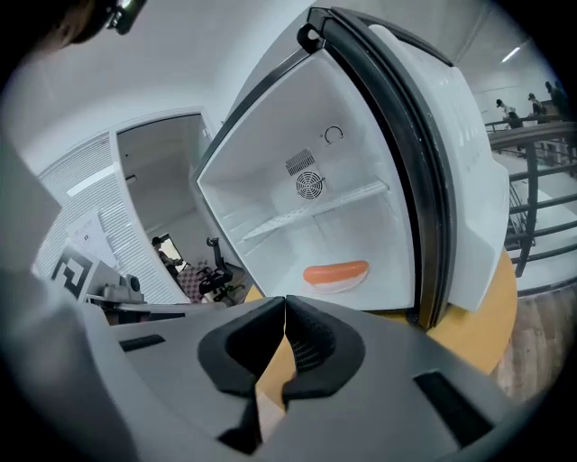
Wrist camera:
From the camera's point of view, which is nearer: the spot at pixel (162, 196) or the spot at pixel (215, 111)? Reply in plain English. Looking at the spot at pixel (162, 196) and the spot at pixel (215, 111), what sits nearer the lens is the spot at pixel (215, 111).
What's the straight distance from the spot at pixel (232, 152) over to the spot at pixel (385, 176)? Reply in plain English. The actual distance between the spot at pixel (232, 152) and the spot at pixel (385, 176) is close to 281 mm.
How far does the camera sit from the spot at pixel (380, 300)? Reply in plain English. Seen from the camera, the spot at pixel (380, 300) lies at a depth of 213 mm.
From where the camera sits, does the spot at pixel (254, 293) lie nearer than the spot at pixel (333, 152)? No.
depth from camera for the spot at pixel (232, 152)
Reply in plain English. The camera sees the spot at pixel (232, 152) at a depth of 253 mm.
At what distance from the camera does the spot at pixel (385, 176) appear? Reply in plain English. Along the camera's viewing axis, the spot at pixel (385, 176) is 150 mm out.
